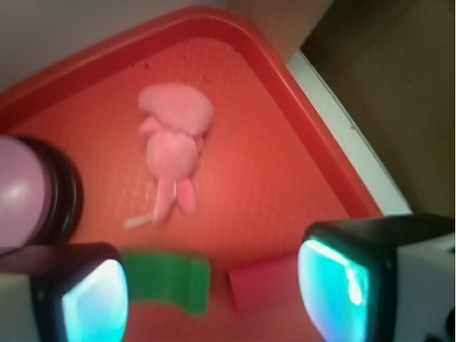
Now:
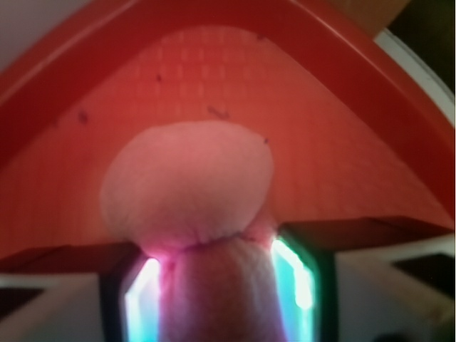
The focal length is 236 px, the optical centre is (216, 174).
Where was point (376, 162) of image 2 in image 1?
[274, 119]
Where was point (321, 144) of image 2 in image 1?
[250, 105]
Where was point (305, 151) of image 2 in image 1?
[241, 106]
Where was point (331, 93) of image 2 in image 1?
[262, 84]
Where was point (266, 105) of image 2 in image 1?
[229, 81]
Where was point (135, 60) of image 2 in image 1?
[175, 46]
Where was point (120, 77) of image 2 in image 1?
[166, 52]
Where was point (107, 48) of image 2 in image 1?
[164, 38]
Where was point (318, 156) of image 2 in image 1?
[246, 109]
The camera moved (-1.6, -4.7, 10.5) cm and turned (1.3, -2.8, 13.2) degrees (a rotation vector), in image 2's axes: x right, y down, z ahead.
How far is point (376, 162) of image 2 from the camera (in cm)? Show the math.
Same point in image 1: (274, 119)
Lens distortion: too large to triangulate
Depth by eye ≈ 8.9 cm
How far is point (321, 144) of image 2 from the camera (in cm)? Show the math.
Same point in image 1: (250, 105)
Lens distortion: small
Corrected for the turn = (250, 105) rotated by (-1.3, 2.8, -13.2) degrees = (245, 103)
Parallax in x = 245 - 321 = -76 px
Pixels from centre = 245 - 216 = 29 px
Depth = (focal length × move right - pixels from centre × move ahead) / parallax = (236 × (-1.6) - 29 × 10.5) / (-76) = (-377.6 - 304.5) / (-76) = -682.1 / (-76) = 9.0 cm
